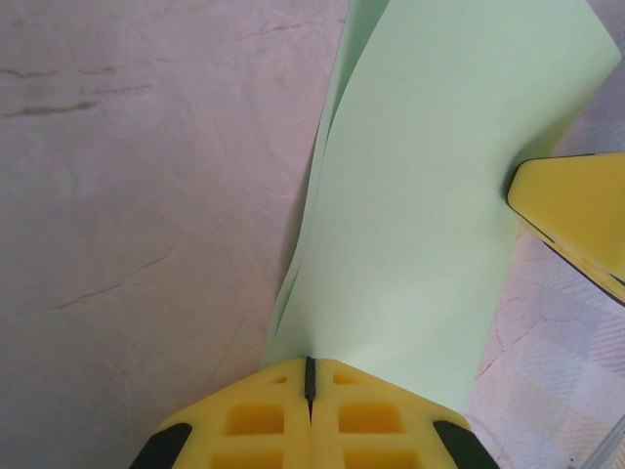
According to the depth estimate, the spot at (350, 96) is 7.6 cm from the camera.
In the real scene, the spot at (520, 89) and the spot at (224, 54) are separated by 9.5 cm, point to point.
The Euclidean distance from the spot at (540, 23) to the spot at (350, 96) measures 7.4 cm.
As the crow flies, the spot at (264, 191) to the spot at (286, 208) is 0.7 cm.
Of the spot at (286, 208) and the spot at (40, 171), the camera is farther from the spot at (286, 208).
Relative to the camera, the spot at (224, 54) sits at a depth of 6.0 cm.
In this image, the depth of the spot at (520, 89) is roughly 11.3 cm.
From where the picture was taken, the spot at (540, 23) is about 10.8 cm away.
